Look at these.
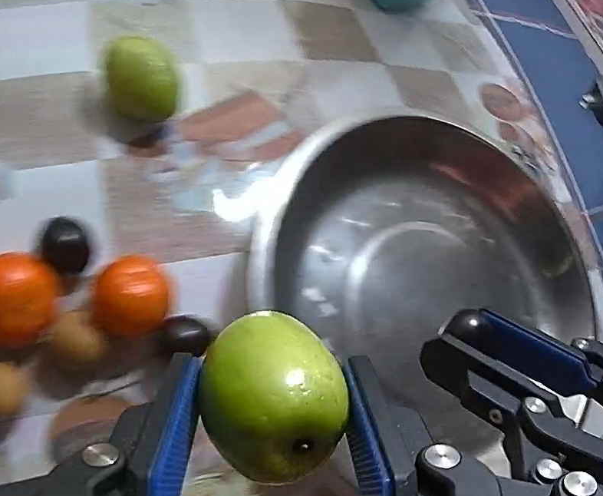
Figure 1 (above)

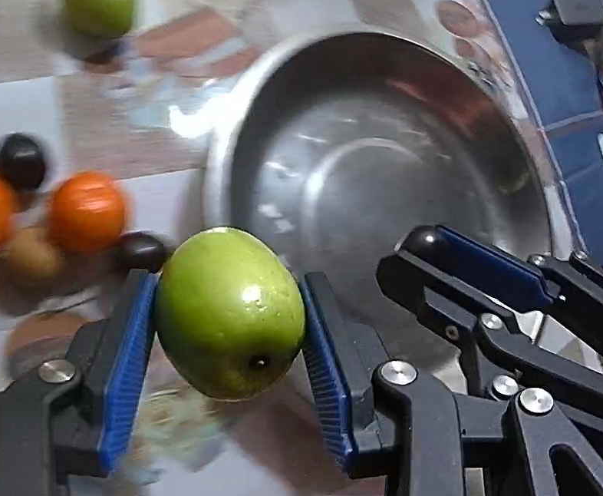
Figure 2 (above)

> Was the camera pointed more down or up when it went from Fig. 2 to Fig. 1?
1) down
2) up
2
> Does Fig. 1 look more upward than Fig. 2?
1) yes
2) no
1
